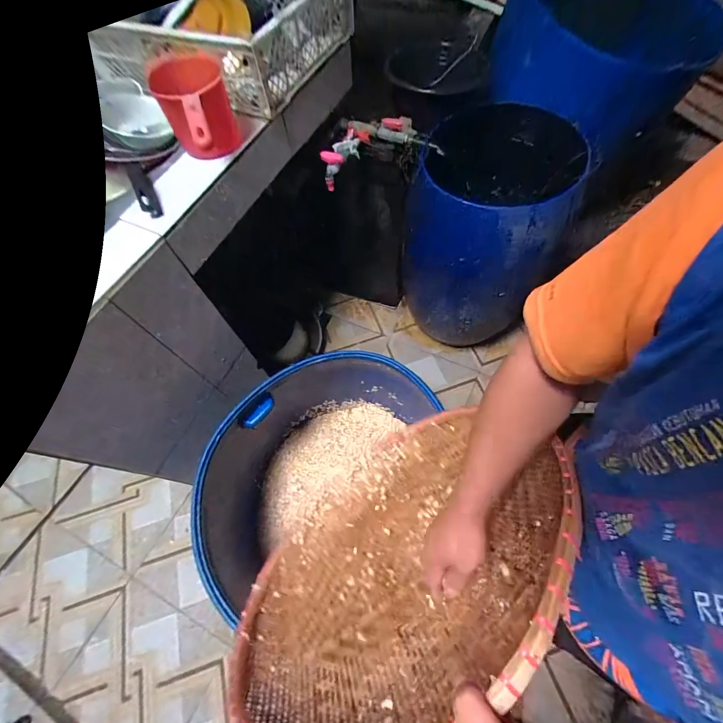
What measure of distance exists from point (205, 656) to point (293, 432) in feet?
2.31

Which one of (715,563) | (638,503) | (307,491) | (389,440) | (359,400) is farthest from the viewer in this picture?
(359,400)

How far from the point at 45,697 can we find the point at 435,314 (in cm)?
163.7

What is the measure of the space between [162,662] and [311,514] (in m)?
0.82

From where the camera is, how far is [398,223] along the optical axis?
107.8 cm

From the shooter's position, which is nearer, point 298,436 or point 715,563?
point 715,563

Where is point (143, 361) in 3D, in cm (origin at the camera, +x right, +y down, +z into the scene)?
(-43.0, 0.0, 67.3)

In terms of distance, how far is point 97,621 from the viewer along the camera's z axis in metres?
1.09

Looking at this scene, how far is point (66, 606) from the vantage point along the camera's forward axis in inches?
43.03

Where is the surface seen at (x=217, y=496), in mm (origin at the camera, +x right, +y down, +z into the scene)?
(-421, 395, 1000)

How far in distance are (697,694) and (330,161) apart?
3.291 ft

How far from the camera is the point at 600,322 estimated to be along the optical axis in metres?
0.26

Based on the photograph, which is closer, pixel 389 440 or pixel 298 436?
pixel 389 440

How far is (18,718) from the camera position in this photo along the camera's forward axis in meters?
0.95

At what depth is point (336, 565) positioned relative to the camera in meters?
0.65

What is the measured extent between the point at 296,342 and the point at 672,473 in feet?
4.38

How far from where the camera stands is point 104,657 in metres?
1.04

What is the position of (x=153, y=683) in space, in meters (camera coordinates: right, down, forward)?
(-0.613, 0.948, 1.004)

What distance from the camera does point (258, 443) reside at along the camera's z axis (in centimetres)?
110.4

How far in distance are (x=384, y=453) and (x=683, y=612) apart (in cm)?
57.0

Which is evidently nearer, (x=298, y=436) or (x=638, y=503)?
(x=638, y=503)

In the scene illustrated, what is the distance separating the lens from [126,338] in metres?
0.62

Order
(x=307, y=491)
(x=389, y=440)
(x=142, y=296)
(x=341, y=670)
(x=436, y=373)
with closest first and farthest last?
(x=341, y=670) → (x=142, y=296) → (x=389, y=440) → (x=307, y=491) → (x=436, y=373)
